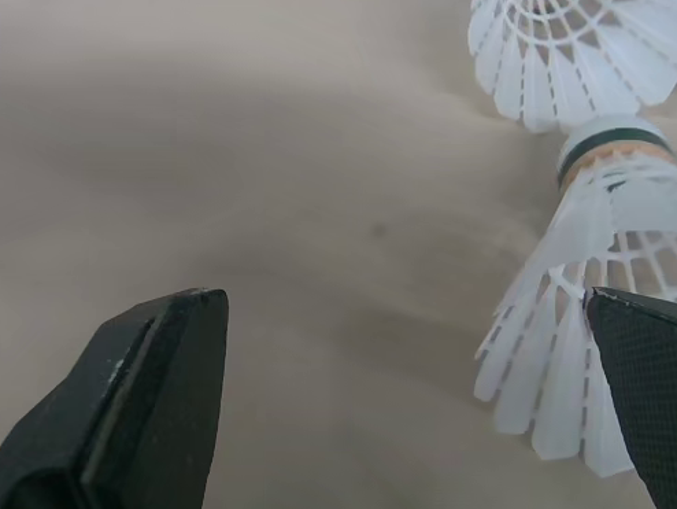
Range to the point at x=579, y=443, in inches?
4.1
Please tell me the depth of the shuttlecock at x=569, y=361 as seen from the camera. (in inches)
4.2
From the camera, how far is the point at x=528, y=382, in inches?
4.3
